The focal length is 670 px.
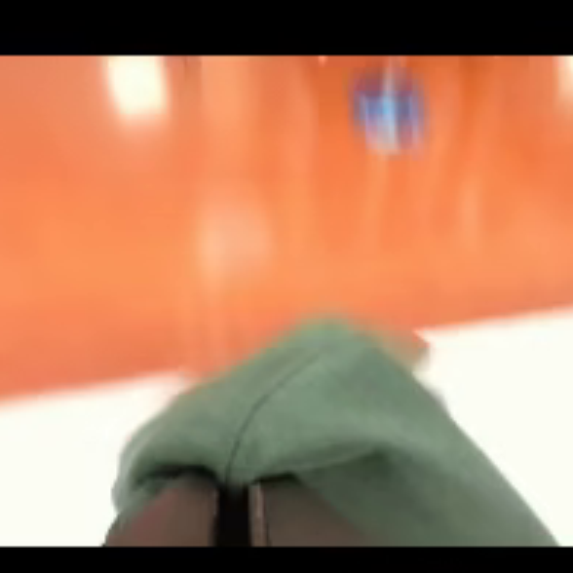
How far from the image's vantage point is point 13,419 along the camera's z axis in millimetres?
539

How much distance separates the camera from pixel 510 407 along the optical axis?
1.931 feet

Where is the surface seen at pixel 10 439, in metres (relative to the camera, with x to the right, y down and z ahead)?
(-0.226, 0.125, 0.525)

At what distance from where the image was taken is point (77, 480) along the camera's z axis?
50.6 centimetres

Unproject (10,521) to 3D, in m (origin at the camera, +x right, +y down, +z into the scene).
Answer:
(-0.207, 0.176, 0.477)

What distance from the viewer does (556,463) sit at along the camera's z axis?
22.11 inches

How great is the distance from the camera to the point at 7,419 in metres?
0.538

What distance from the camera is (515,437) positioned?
57.4 centimetres

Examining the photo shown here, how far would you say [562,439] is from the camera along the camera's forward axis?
0.578m

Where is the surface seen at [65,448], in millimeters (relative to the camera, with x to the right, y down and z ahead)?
(-179, 132, 525)

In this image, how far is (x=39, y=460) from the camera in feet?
1.690

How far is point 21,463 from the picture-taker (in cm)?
51.2
